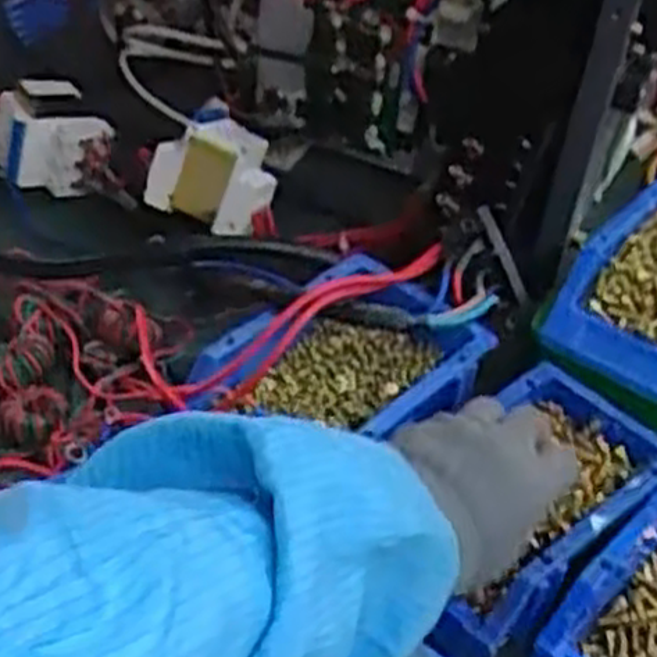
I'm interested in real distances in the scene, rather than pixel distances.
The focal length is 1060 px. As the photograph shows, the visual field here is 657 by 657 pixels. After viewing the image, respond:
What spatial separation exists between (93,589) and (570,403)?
40.4cm

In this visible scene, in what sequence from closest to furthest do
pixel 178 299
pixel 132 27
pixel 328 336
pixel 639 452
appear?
pixel 639 452
pixel 328 336
pixel 178 299
pixel 132 27

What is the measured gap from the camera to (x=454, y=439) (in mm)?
522

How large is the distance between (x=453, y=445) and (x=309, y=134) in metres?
0.480

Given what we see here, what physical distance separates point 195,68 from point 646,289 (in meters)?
0.519

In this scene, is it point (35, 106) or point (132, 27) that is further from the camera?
point (132, 27)

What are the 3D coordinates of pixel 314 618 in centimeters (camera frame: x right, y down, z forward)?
(-0.5, 10.7, 38.2)

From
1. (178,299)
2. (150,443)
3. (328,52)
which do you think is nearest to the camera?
(150,443)

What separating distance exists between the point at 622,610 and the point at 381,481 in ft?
0.732

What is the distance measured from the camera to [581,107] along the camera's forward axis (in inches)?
28.53

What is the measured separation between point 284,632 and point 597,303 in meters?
0.357

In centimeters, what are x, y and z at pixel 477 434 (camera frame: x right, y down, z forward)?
(7.4, 5.3, 52.5)

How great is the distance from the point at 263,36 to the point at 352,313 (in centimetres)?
40.1

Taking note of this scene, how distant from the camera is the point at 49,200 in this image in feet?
2.900

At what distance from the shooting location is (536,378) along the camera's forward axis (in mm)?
641

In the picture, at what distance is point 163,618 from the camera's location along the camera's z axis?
31.3 cm

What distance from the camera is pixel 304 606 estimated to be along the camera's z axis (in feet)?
1.232

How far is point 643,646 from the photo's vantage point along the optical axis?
556 mm

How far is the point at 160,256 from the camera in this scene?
2.389 ft

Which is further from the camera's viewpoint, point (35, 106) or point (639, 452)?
point (35, 106)

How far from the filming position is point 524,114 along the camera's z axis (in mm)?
734

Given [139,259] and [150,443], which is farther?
[139,259]

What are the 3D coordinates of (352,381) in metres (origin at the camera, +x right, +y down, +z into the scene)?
(0.015, 0.034, 0.675)
